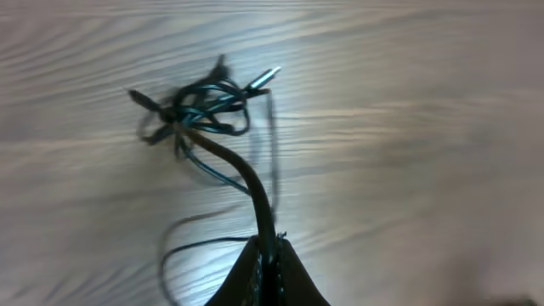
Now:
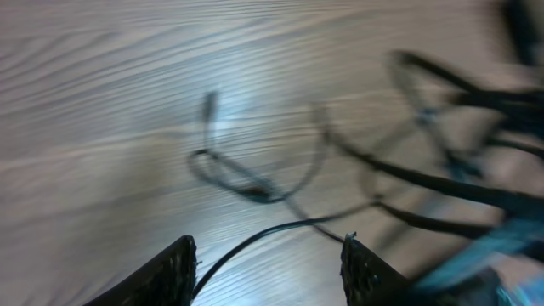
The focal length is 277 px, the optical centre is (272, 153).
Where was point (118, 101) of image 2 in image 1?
[166, 88]
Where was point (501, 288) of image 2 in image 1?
out of view
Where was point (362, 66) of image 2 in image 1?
[417, 71]
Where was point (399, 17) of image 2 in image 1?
[464, 20]
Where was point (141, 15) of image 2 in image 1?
[196, 0]
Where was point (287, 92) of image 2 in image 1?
[336, 92]
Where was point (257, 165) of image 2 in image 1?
[297, 165]
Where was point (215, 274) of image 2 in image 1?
hidden
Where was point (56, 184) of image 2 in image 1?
[100, 167]
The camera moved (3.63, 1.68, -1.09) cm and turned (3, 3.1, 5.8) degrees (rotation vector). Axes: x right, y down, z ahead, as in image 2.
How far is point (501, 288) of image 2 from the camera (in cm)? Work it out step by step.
Match in image 1: out of view, so can't triangulate
Depth ≈ 50.7 cm
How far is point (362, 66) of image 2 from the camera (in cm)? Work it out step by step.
Match in image 1: (417, 71)
Lens distortion: small
Corrected for the turn = (417, 71) rotated by (-3, -3.1, -5.8) degrees = (389, 76)
Disparity in x = 389 − 362 = 27 px
Pixels from centre = 389 − 272 = 117 px
Depth = (focal length × move right − pixels from centre × move ahead) ÷ disparity = (277 × 3.63 − 117 × (-1.09)) ÷ 27 = (1005.51 − (-127.53)) ÷ 27 = 1133.04 ÷ 27 = 42.0 cm
